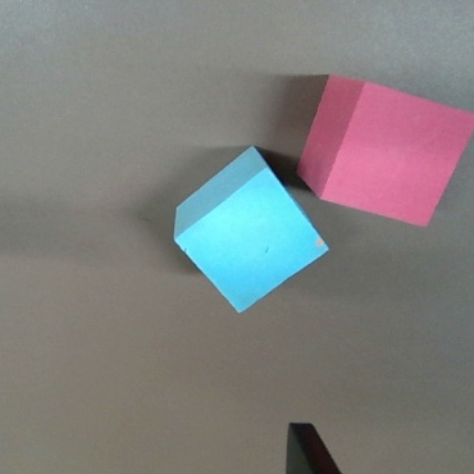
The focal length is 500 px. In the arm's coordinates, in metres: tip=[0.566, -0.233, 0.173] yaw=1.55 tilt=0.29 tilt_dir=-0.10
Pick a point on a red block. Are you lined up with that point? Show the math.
Red block: at (387, 151)
Going straight down, the gripper lands at: (162, 252)
Offset right in the picture: about 0.115 m
Offset up in the picture: about 0.075 m
Picture right, in the arm's axes = (cos(yaw), sin(yaw)) = (cos(1.55), sin(1.55)) = (0.021, 1.000)
Picture up, in the arm's axes = (-sin(yaw), cos(yaw)) = (-1.000, 0.021)
Move = offset right * picture right + offset up * picture up = 0.115 * (0.021, 1.000) + 0.075 * (-1.000, 0.021) = (-0.073, 0.117) m
New position = tip + move = (0.566, -0.233) + (-0.073, 0.117) = (0.493, -0.116) m
Length of the move = sqrt((-0.073)^2 + 0.117^2) = 0.138 m
Lined up (within 0.02 m)? 0.138 >= 0.02, so no
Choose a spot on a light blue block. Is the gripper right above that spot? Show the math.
Light blue block: at (253, 232)
Going straight down, the gripper lands at: (162, 252)
Offset right in the picture: about 0.051 m
Offset up in the picture: about 0.033 m
Picture right, in the arm's axes = (cos(yaw), sin(yaw)) = (cos(1.55), sin(1.55)) = (0.021, 1.000)
Picture up, in the arm's axes = (-sin(yaw), cos(yaw)) = (-1.000, 0.021)
Move = offset right * picture right + offset up * picture up = 0.051 * (0.021, 1.000) + 0.033 * (-1.000, 0.021) = (-0.032, 0.052) m
New position = tip + move = (0.566, -0.233) + (-0.032, 0.052) = (0.534, -0.181) m
Length of the move = sqrt((-0.032)^2 + 0.052^2) = 0.061 m
Lined up (within 0.02 m)? 0.061 >= 0.02, so no
